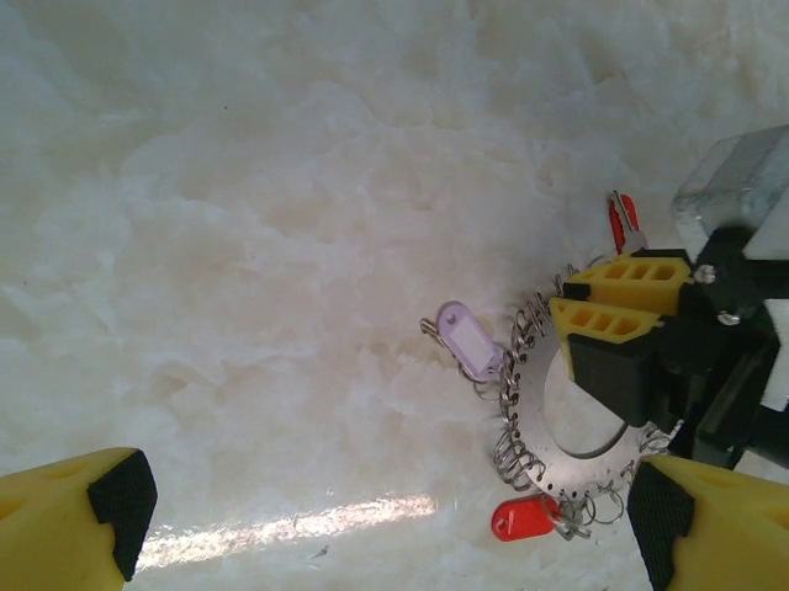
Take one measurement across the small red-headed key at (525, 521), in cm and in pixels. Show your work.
Physical size ~ 2.5 cm
Edges: (521, 499), (529, 538)
Size in the image = sqrt((529 - 521)**2 + (538 - 499)**2) = 40 px
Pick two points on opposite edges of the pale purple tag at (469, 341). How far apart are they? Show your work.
Physical size ~ 2.1 cm
Edges: (453, 353), (483, 331)
Size in the image = sqrt((483 - 453)**2 + (353 - 331)**2) = 37 px
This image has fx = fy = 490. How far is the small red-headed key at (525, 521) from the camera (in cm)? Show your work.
Depth = focal length * physical size / size in the image = 490 * 2.5 / 40 = 30.6 cm
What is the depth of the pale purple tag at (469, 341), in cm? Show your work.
Depth = focal length * physical size / size in the image = 490 * 2.1 / 37 = 27.8 cm
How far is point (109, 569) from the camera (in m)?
0.082
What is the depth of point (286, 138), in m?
0.217
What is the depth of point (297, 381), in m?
0.224
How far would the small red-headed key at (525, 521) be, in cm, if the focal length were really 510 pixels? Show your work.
Depth = focal length * physical size / size in the image = 510 * 2.5 / 40 = 31.9 cm
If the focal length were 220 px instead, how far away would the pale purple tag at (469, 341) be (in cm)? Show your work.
Depth = focal length * physical size / size in the image = 220 * 2.1 / 37 = 12.5 cm
